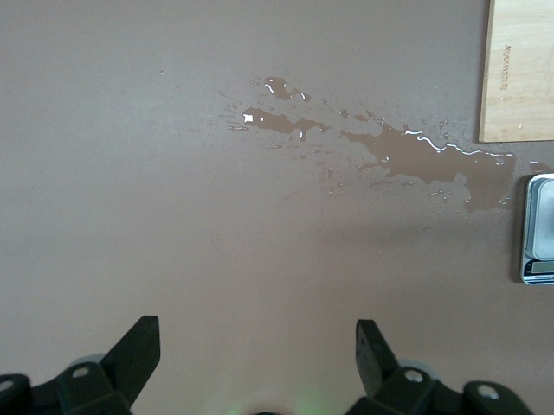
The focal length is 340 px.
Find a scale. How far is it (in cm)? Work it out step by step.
Location: (537, 257)
Opposite edges: (537, 175), (537, 284)
Size in the image = 284 - 175 = 109 px
Actual size ≈ 20.1 cm
Depth = focal length × actual size / size in the image = 340 × 20.1 / 109 = 62.7 cm
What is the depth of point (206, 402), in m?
0.700
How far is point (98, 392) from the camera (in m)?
0.098
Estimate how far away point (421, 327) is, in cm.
65.5
